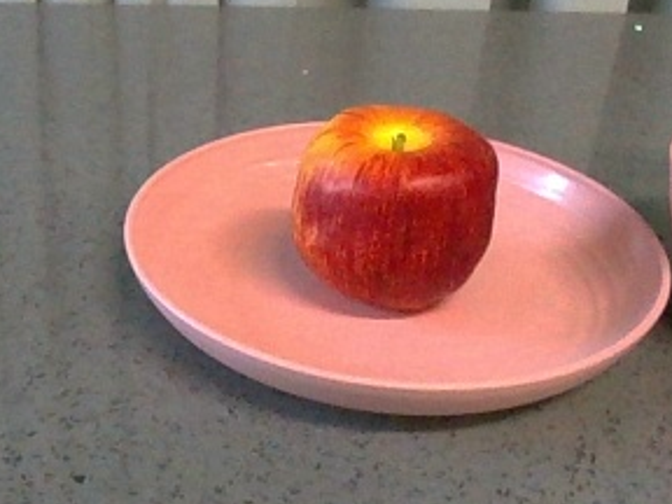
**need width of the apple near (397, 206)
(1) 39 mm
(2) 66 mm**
2

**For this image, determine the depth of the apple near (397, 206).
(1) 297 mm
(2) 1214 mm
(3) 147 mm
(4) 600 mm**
1

